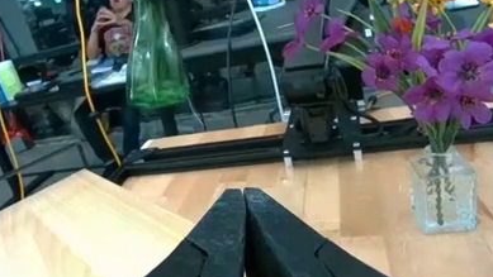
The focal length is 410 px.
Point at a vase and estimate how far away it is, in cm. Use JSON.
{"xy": [444, 176], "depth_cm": 42.9}
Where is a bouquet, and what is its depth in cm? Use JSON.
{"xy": [427, 61], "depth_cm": 32.8}
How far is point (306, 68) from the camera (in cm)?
61.7
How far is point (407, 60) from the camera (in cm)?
33.7
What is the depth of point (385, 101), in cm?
75.0
